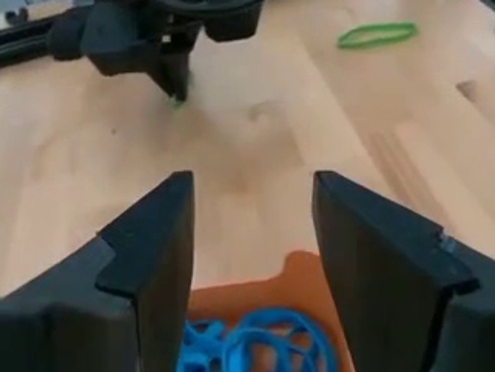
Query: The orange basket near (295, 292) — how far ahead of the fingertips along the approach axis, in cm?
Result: 12.3 cm
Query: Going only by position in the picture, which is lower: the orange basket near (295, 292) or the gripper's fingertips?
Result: the orange basket near (295, 292)
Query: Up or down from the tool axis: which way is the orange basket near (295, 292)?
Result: down
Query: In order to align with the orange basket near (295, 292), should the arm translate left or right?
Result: right
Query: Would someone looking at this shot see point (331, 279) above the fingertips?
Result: no
